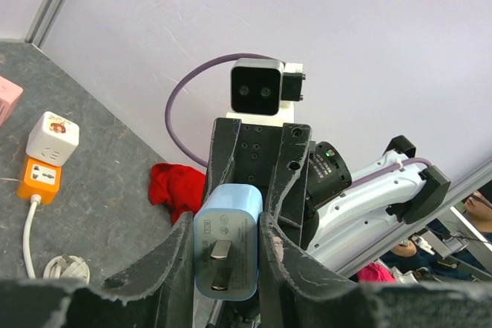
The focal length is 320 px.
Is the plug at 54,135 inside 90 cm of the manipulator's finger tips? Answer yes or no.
Yes.

